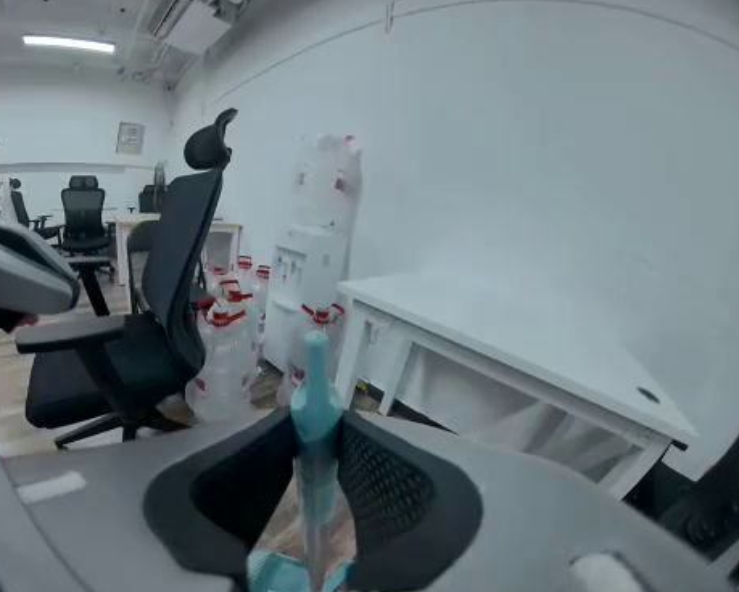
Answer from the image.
closest between the teal broom near <314, 422> and the point at <346, 346> - the teal broom near <314, 422>
depth at the point at <382, 314> - 59.0 cm
the point at <198, 143> depth (from camera) - 60.7 cm
camera depth of the point at <438, 123> - 94.5 cm
proximity winner the point at <366, 145> vs the point at <185, 105> - the point at <366, 145>
distance between the teal broom near <314, 422> and the point at <198, 143> - 93.4 cm
depth to the point at <525, 322> - 64.6 cm
Euclidean distance the point at <382, 314> to the point at <438, 123> - 91.4 cm
